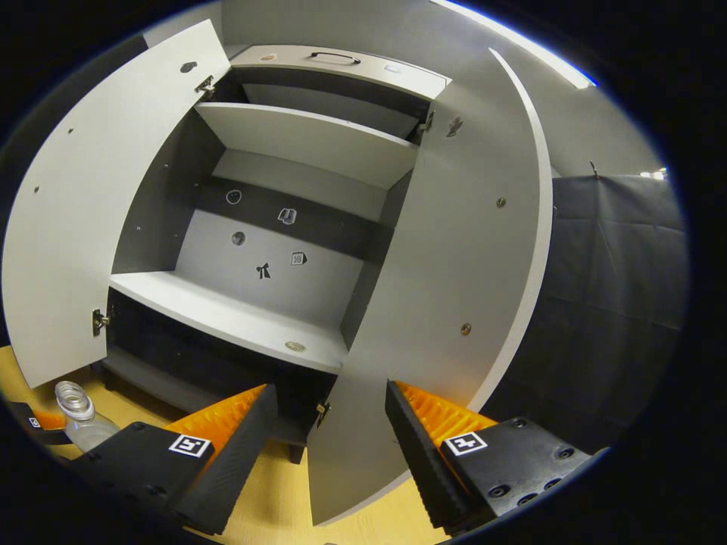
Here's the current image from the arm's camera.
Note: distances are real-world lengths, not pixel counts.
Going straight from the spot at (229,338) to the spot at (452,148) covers 43 cm.
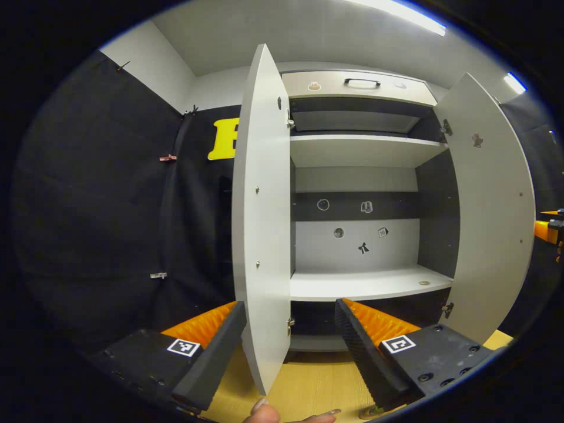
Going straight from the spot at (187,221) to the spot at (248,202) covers 83 cm.
